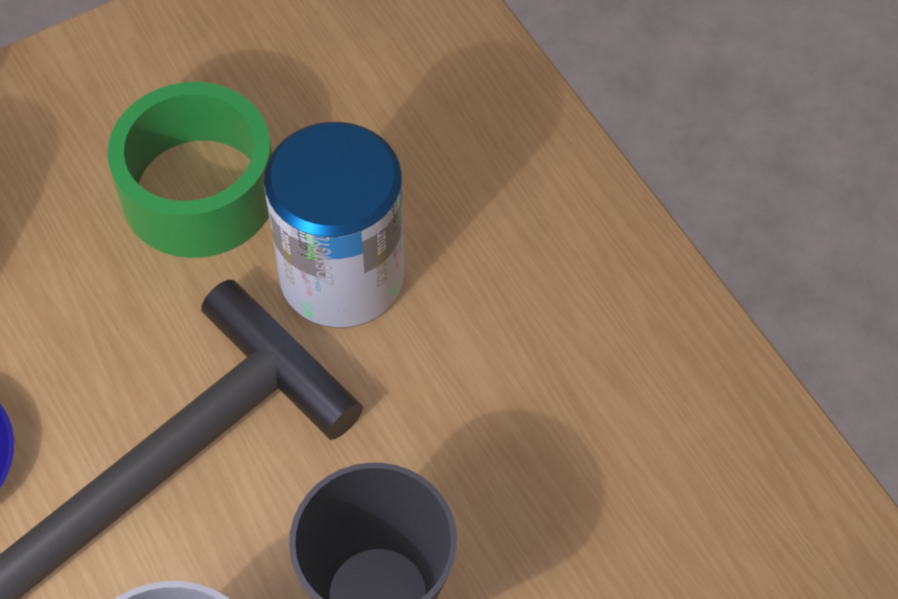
Q: From this vantage point, how far off is the spot at (241, 394)? (in centimetres)
A: 87.6cm
Q: Along the viewing direction, how far away is the spot at (382, 481)? (in centimetres)
A: 79.8cm
Q: Tell me the distance between the camera and the can at pixel (337, 222). (in centimetres)
A: 83.0cm
Q: Along the viewing direction, how far away is the hammer at pixel (186, 434)? (in centimetres)
A: 86.3cm
